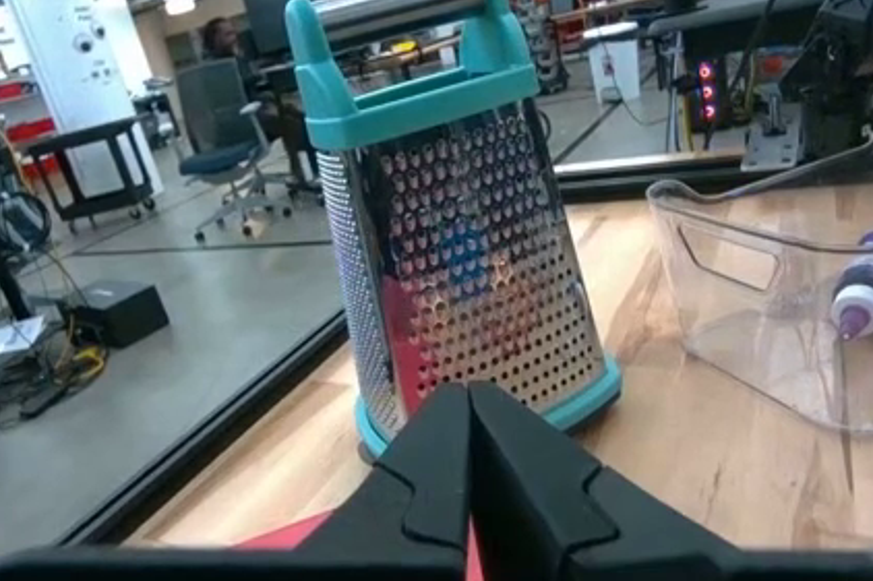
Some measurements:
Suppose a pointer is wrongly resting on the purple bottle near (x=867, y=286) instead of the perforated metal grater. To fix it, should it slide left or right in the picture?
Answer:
left
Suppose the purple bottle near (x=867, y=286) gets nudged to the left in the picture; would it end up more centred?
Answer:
yes
